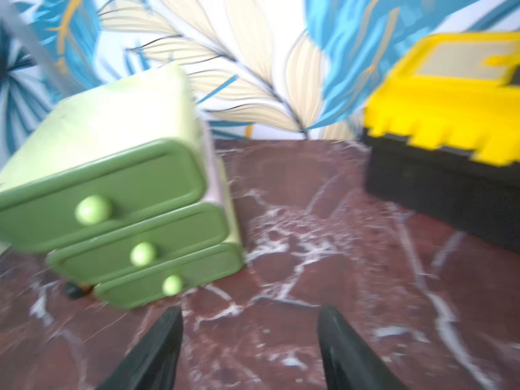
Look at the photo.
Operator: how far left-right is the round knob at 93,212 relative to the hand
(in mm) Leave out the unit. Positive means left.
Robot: 129
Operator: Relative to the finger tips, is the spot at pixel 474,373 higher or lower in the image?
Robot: lower
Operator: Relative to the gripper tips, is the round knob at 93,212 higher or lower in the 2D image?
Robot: higher
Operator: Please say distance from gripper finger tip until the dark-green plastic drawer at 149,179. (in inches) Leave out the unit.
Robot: 5.6
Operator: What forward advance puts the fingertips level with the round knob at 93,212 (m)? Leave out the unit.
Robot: 0.090
